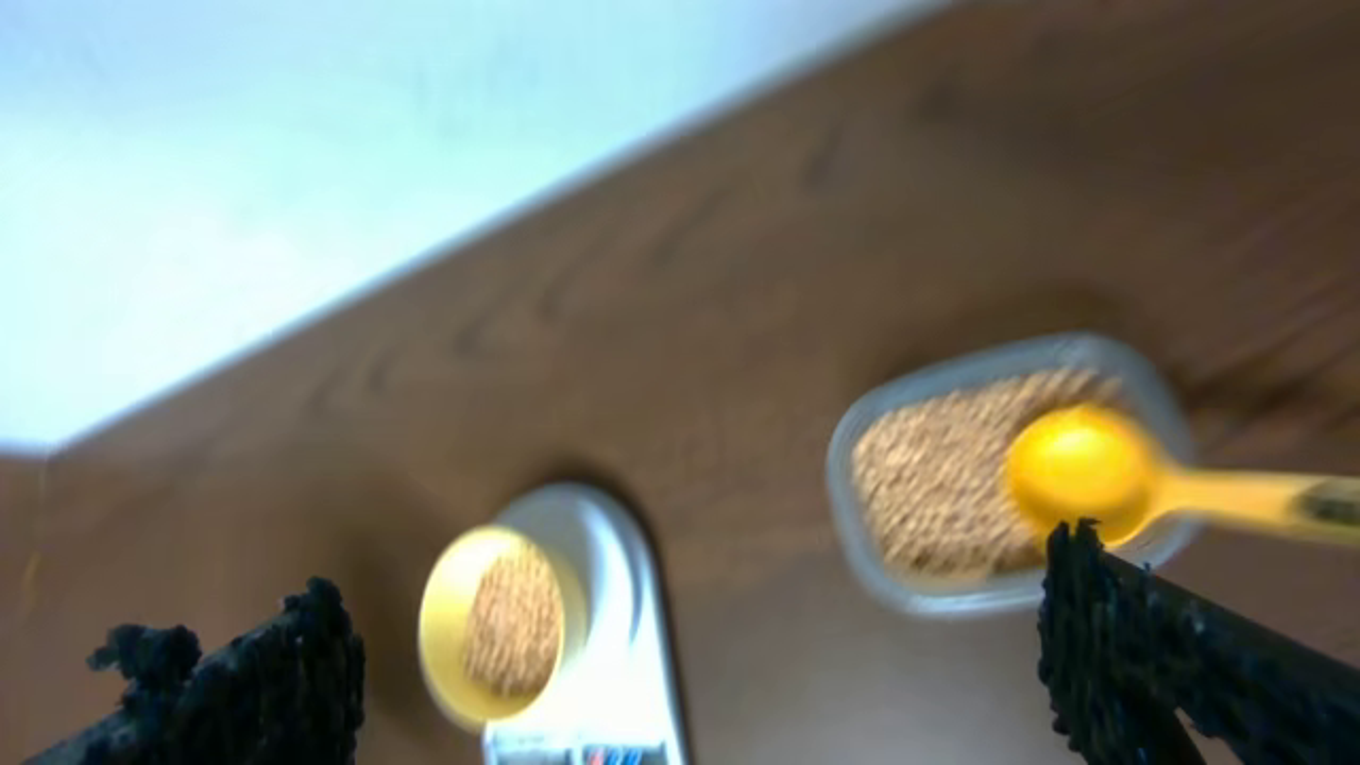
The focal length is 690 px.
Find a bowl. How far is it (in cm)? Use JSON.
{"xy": [470, 702], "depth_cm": 44.5}
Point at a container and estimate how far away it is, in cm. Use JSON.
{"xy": [923, 596], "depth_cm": 34.2}
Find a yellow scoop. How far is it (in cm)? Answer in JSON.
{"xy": [1089, 468], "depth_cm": 32.8}
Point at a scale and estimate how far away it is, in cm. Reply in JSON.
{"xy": [602, 721], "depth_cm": 45.8}
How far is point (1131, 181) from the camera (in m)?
0.409
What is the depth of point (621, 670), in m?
0.457
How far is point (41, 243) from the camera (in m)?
0.536
